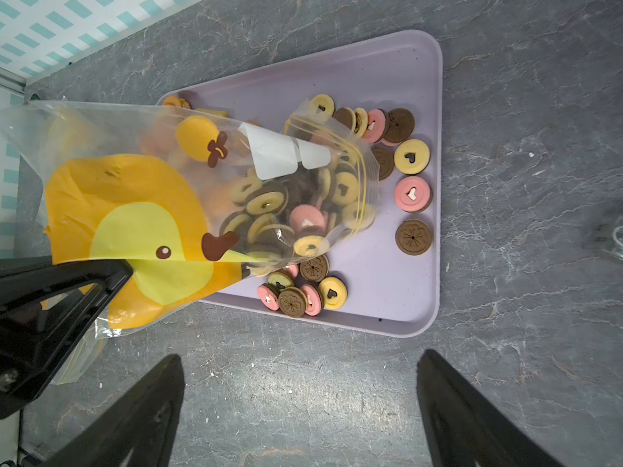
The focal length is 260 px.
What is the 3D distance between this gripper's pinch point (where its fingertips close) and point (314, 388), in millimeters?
219

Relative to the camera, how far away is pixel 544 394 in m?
0.222

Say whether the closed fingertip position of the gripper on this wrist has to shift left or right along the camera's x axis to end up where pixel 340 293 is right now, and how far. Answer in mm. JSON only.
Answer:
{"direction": "right", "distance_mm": 34}

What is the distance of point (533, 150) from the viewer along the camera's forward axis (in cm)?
22.9

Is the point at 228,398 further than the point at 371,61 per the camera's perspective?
Yes

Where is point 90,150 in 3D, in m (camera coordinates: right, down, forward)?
(-0.120, -0.042, 0.133)

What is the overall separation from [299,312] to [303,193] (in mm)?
132

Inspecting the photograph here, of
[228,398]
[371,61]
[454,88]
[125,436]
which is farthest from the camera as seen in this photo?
[228,398]

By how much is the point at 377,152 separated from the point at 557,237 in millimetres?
158

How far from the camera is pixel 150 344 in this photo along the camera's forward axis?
37.7 centimetres

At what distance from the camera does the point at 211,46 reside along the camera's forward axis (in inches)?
14.10

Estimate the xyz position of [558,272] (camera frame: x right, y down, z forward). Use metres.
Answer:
(0.196, 0.029, 0.221)

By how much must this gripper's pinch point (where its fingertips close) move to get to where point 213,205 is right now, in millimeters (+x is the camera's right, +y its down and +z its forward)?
(-56, -64, 63)

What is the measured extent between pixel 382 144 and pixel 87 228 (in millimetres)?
246

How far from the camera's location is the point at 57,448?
1.471 ft

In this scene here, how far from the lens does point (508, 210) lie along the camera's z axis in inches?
9.20

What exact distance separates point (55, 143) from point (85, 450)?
0.144 metres

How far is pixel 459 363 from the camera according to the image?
0.242 metres

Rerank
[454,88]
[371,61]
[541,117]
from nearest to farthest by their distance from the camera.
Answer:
1. [541,117]
2. [454,88]
3. [371,61]

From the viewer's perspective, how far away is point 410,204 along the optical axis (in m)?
0.247

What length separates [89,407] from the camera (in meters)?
0.421

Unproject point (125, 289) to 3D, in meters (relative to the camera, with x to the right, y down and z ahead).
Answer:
(-0.117, 0.033, 0.158)

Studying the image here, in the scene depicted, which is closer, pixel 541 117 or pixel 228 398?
pixel 541 117

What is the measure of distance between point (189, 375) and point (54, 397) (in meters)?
0.342

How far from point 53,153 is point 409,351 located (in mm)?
298

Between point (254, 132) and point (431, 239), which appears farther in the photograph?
point (431, 239)

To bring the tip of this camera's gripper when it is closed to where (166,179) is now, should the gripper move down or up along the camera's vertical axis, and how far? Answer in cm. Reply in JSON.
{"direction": "up", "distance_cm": 7.7}
